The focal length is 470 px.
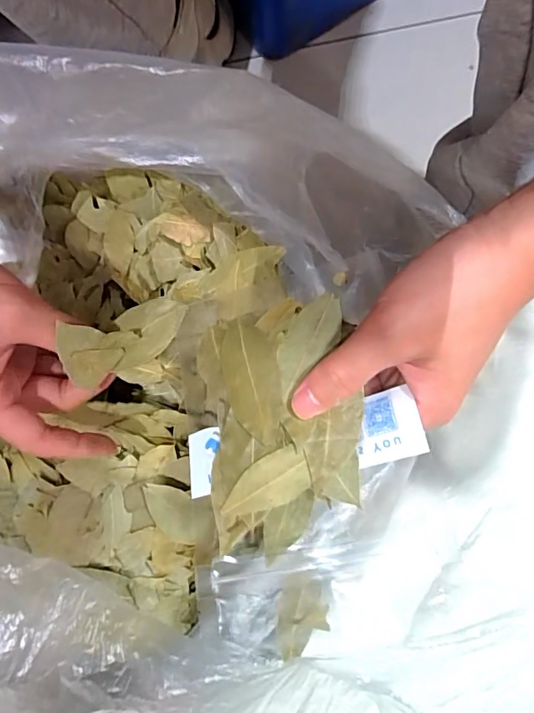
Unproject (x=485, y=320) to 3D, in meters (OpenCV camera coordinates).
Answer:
(0.093, -0.015, 0.201)

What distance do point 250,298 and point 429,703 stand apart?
0.254 metres

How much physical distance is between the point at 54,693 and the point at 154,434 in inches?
6.09

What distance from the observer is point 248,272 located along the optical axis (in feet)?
1.160

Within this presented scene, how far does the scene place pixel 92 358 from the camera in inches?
10.40

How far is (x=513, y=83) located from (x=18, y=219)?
0.324 m

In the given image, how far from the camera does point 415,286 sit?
0.201 metres

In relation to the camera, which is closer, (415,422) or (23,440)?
(415,422)

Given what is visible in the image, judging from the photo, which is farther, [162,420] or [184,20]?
[184,20]

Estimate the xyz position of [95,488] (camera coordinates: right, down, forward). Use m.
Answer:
(-0.116, 0.090, 0.322)

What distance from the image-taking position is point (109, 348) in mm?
272

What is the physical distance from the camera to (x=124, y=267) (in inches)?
14.84

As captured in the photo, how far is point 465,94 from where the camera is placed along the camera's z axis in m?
0.503

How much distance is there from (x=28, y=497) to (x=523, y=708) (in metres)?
0.306

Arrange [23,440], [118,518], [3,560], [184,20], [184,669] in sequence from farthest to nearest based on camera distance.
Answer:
[184,20] > [118,518] > [23,440] > [3,560] > [184,669]

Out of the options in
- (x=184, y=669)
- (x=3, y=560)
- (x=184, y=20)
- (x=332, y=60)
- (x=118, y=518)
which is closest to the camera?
(x=184, y=669)

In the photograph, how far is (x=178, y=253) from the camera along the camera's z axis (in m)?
0.375

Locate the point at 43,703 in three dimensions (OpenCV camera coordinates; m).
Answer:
(-0.095, 0.147, 0.201)

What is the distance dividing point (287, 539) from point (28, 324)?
0.543 feet

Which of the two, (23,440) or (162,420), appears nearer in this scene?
(23,440)

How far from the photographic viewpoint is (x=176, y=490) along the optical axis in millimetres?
313

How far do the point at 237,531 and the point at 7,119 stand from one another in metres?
0.287

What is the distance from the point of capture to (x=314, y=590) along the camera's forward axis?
27.7 cm
